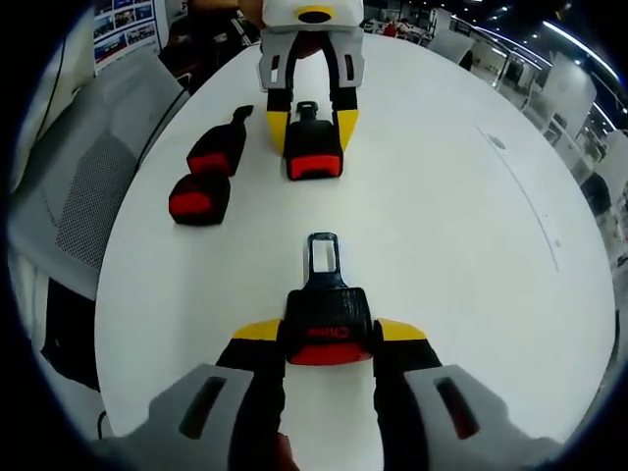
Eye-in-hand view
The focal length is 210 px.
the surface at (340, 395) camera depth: 104 millimetres
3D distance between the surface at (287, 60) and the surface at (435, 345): 265 millimetres
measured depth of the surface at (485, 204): 191 millimetres
